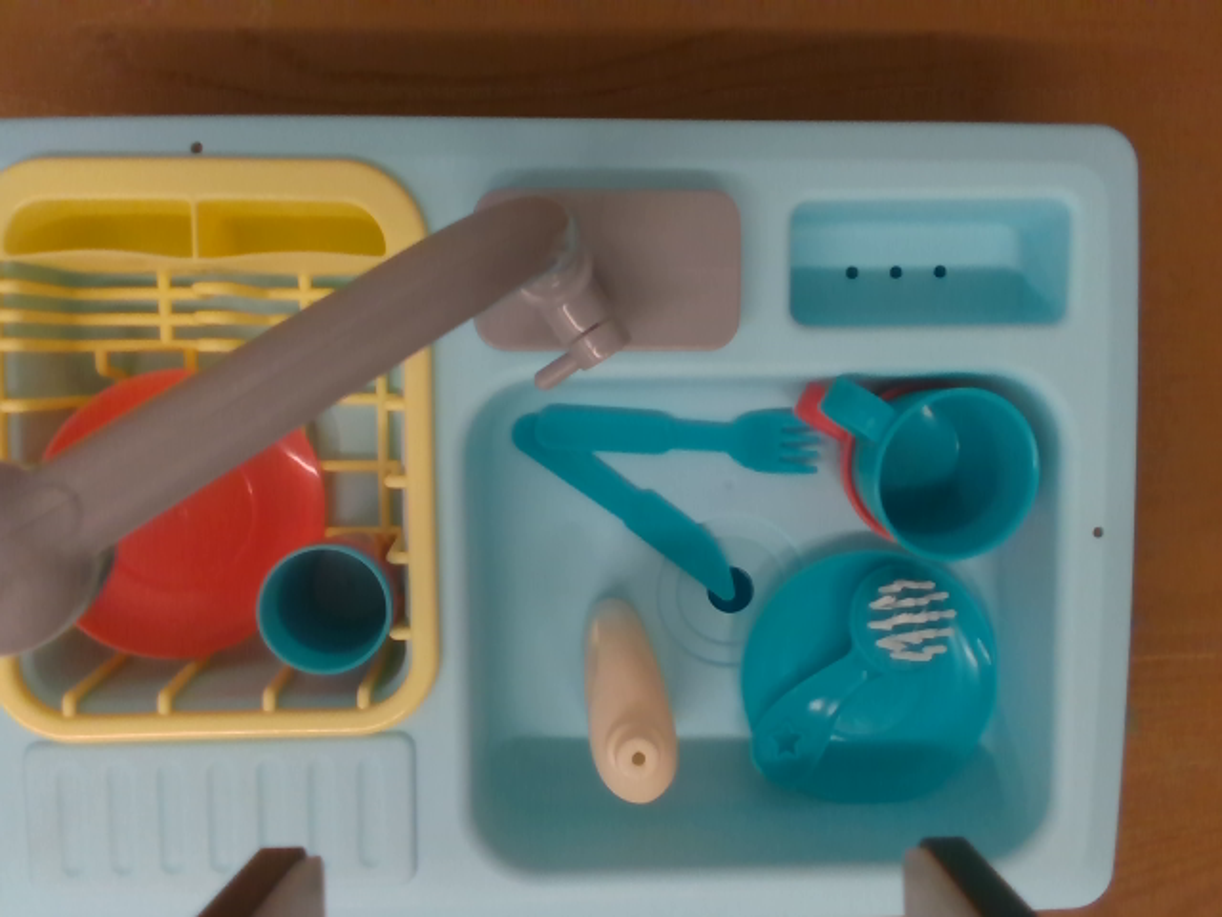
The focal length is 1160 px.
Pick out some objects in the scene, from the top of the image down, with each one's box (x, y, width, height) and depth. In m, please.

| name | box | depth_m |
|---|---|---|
| light blue toy sink | [0, 118, 1138, 799] | 0.429 |
| yellow dish rack | [0, 159, 439, 582] | 0.401 |
| gray toy faucet | [0, 197, 577, 458] | 0.193 |
| red plate | [46, 371, 279, 288] | 0.414 |
| blue cup | [819, 376, 220, 186] | 0.430 |
| red mug | [794, 380, 145, 161] | 0.416 |
| blue fork | [537, 405, 282, 69] | 0.448 |
| blue knife | [512, 415, 223, 185] | 0.450 |
| blue cup | [258, 541, 139, 133] | 0.420 |
| blue plate | [741, 550, 256, 252] | 0.456 |
| blue spoon | [752, 562, 222, 225] | 0.428 |
| beige plastic bottle | [586, 600, 92, 204] | 0.360 |

